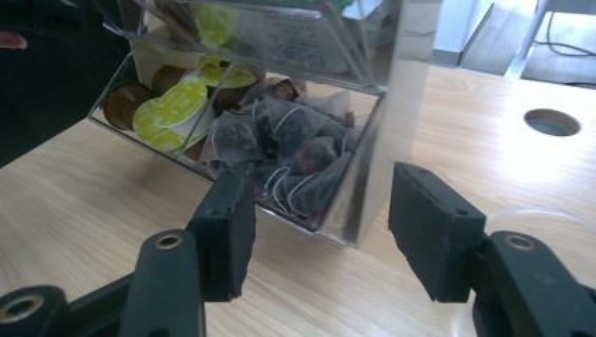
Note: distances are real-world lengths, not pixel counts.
1. From the spot at pixel (302, 56), how far is the spot at pixel (38, 96)?
1132 mm
2. From the spot at pixel (97, 66), how far is the spot at pixel (184, 82)?
992 mm
3. From the spot at pixel (166, 135), how far is the spot at pixel (207, 96)?
47 mm
4. Would the spot at pixel (302, 56) be farther from the viewpoint than the spot at pixel (166, 135)? Yes or no?
no
5. Checking: how far is the spot at pixel (97, 66) from my camera right now?
1030 mm
6. Camera-to-spot at pixel (38, 96) range?
948 mm
